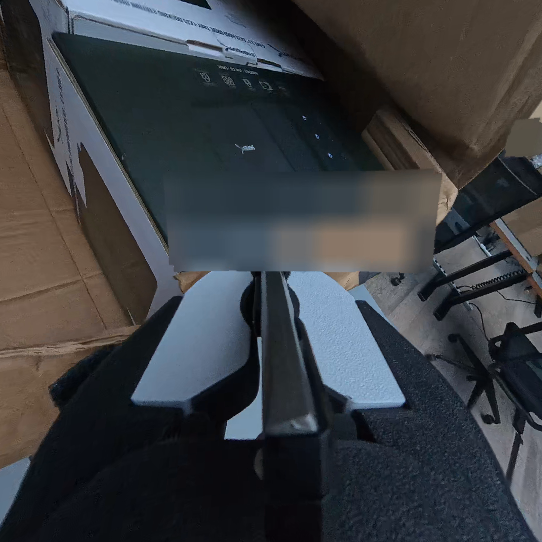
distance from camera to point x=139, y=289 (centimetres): 25.8
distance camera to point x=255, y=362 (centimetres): 7.3
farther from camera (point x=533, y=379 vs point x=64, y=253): point x=533, y=379
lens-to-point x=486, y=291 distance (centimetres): 214.6
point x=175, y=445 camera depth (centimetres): 5.1
